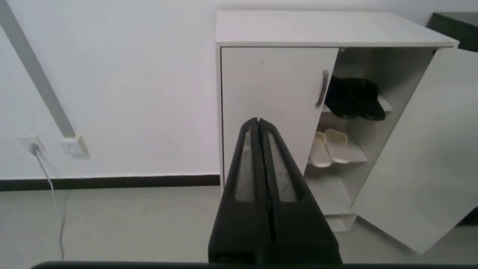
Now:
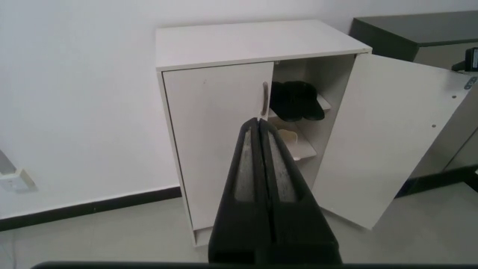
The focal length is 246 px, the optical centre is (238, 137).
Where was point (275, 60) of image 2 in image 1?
[341, 46]
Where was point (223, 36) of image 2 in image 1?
[285, 20]
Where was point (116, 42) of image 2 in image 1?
[178, 21]
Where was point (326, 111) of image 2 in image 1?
[386, 113]
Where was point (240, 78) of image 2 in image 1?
[300, 63]
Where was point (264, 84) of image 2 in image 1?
[325, 72]
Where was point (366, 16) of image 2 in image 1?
[449, 12]
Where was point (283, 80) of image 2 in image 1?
[341, 75]
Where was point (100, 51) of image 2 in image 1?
[162, 29]
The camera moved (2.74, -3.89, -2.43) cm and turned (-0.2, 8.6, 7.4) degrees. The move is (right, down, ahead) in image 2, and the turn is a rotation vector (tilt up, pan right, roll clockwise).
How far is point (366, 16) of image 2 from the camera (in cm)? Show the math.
Same point in image 1: (449, 12)
Lens distortion: small
With the camera's turn undone = (449, 12) rotated by (0.2, -8.6, -7.4) degrees = (377, 2)
Shift in y = 2 - 16 = -14 px
Pixels from centre = 2 - 137 = -135 px
Depth = (focal length × move down - pixels from centre × move ahead) / shift = (246 × (-3.89) - (-135) × (-2.43)) / (-14) = (-956.94 - 328.05) / (-14) = -1284.99 / (-14) = 91.8 cm
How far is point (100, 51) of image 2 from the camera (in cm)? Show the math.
Same point in image 1: (162, 29)
Lens distortion: small
With the camera's turn undone = (162, 29) rotated by (0.2, -8.6, -7.4) degrees = (105, 35)
Shift in y = 35 - 51 = -16 px
Pixels from centre = 35 - 137 = -102 px
Depth = (focal length × move down - pixels from centre × move ahead) / shift = (246 × (-3.89) - (-102) × (-2.43)) / (-16) = (-956.94 - 247.86) / (-16) = -1204.8 / (-16) = 75.3 cm
